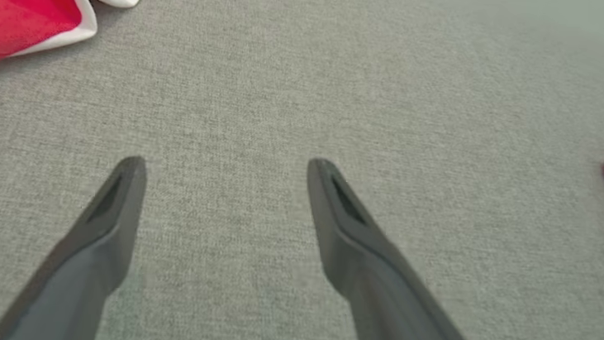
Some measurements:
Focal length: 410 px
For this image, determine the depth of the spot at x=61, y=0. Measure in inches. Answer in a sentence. In camera coordinates, the spot at x=61, y=0 has a depth of 6.4in.
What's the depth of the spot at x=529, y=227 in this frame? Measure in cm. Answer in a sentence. From the lens, the spot at x=529, y=227 is about 21.4cm away.
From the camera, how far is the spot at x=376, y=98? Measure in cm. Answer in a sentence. The range from the camera to the spot at x=376, y=98 is 23.2cm.
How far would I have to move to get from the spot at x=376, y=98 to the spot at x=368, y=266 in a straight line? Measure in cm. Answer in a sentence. Between the spot at x=376, y=98 and the spot at x=368, y=266, the distance is 16.8cm.
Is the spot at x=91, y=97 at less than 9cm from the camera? no
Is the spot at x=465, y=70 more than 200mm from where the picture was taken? yes
